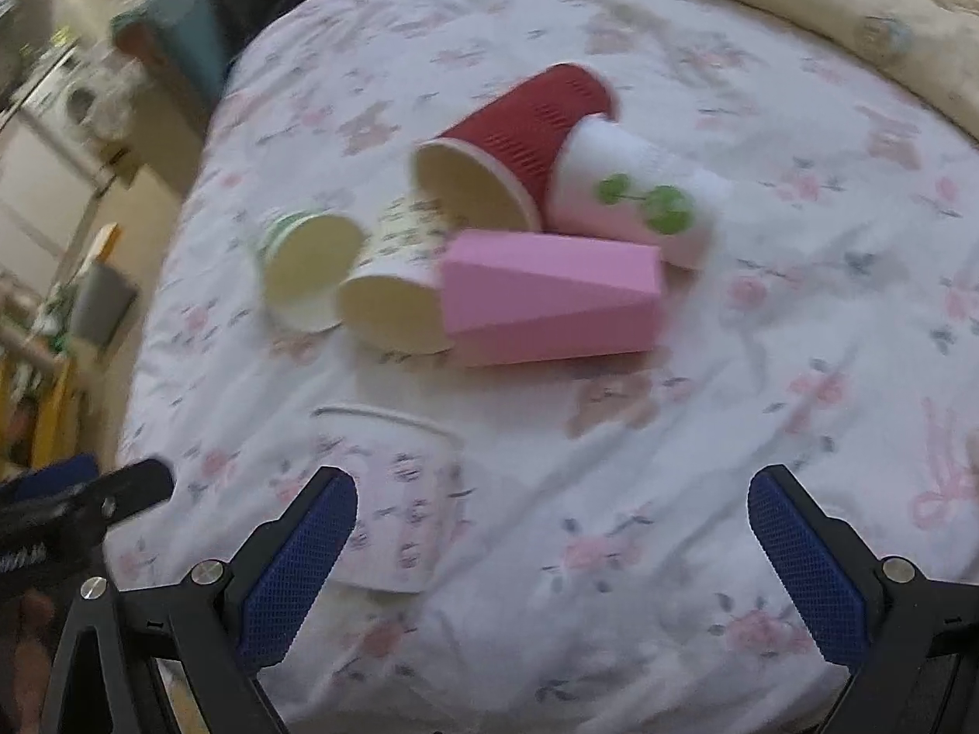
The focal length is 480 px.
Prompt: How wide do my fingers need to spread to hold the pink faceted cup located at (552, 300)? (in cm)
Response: It's about 5.8 cm across.

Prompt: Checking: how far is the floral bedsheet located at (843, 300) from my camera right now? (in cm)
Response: Close to 22.1 cm.

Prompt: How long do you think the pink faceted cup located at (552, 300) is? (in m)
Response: Around 0.096 m, longest side.

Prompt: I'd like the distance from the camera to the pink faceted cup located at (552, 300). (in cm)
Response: Somewhere near 20.3 cm.

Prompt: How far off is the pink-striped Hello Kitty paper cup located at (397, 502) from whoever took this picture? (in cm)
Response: About 17.3 cm from the camera.

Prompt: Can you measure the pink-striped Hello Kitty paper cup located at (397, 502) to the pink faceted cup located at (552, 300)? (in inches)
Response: It's about 4.1 in.

